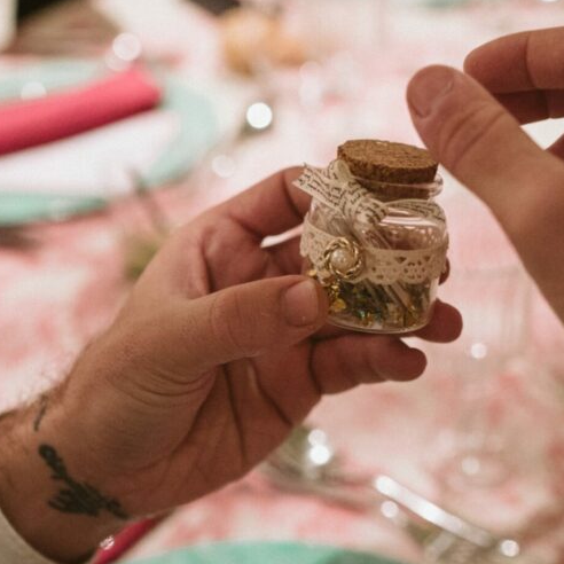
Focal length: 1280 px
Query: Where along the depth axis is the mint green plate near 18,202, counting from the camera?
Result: 1010 mm
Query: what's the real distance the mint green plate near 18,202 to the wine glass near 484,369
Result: 411 mm
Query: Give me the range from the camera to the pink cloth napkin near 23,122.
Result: 1052 mm
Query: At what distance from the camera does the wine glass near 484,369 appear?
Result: 829 mm
